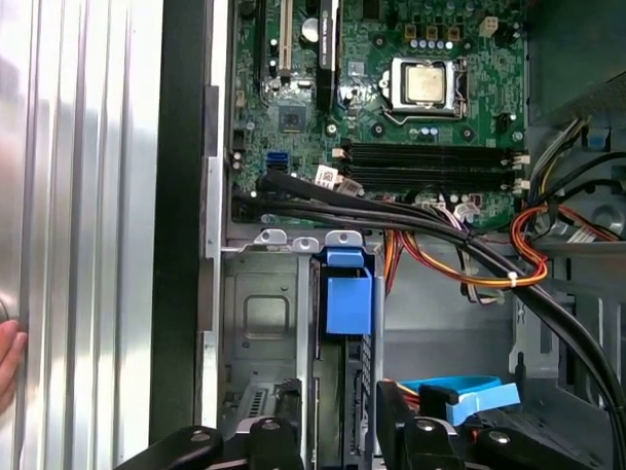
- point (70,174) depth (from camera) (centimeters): 34.4
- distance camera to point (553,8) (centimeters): 31.7
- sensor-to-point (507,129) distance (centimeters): 33.8
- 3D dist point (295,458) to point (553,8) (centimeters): 37.6
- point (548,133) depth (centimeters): 35.0
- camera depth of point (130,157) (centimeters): 34.6
